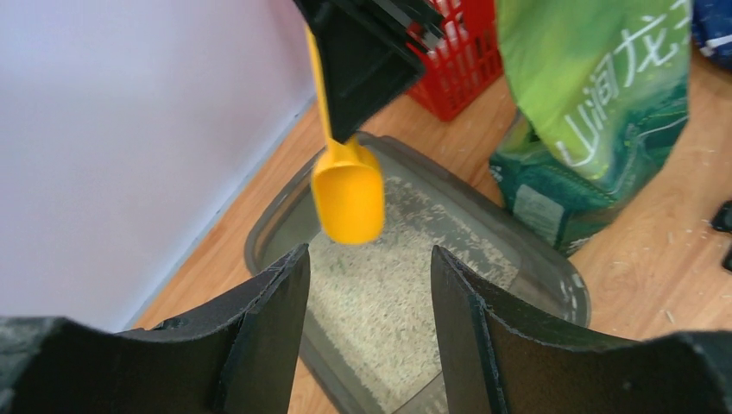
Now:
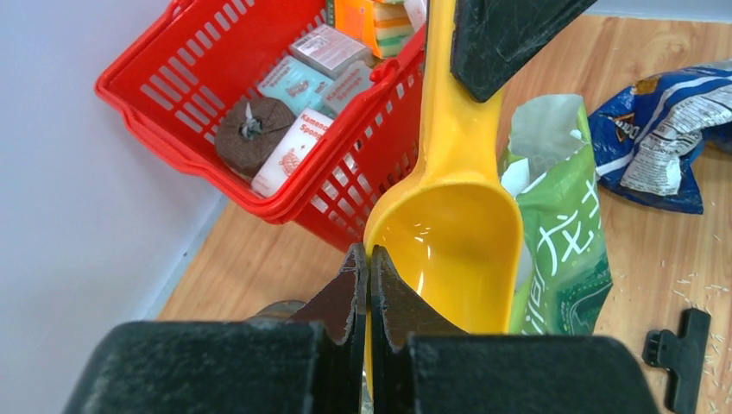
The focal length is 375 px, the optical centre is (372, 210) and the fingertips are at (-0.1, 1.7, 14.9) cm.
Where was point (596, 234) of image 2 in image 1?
[680, 50]
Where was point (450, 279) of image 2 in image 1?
out of view
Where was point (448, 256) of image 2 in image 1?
out of view
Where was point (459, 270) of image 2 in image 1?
out of view
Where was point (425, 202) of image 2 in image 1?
out of view
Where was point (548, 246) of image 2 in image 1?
[628, 52]
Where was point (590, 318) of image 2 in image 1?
[657, 158]
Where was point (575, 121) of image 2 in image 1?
out of view
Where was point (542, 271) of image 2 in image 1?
[617, 78]
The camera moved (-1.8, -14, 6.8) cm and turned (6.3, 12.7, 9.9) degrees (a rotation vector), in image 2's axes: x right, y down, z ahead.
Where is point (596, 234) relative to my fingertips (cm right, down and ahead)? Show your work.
Same point in image 1: (680, 50)
Lens distortion: small
Corrected for the turn = (680, 50) rotated by (-6.3, -12.7, -9.9) degrees = (530, 78)
Parallax in y = 78 - 234 = -156 px
Pixels from centre = 78 - 210 = -132 px
Depth = (focal length * move down - pixels from centre * move ahead) / parallax = (375 * (-14) - (-132) * 6.8) / (-156) = (-5250 - (-897.6)) / (-156) = -4352.4 / (-156) = 27.9 cm
Right of the camera ~ 16.9 cm
Down from the camera ~ 1.8 cm
From the fingertips = (right, down, depth) - fingertips = (16.9, 1.8, 27.9) - (-0.1, 1.7, 14.9) = (17.0, 0.1, 13.0) cm
Between the fingers? no
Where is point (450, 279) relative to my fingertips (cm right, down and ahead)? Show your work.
Same point in image 1: out of view, so can't triangulate
Depth by eye ~ 15.7 cm
Right of the camera = (x - centre x) * depth / focal length = (450 - 372) * 15.7 / 375 = 3.3 cm
Down from the camera = (y - centre y) * depth / focal length = (279 - 210) * 15.7 / 375 = 2.9 cm
From the fingertips = (right, down, depth) - fingertips = (3.3, 2.9, 15.7) - (-0.1, 1.7, 14.9) = (3.4, 1.2, 0.8) cm
Between the fingers? maybe
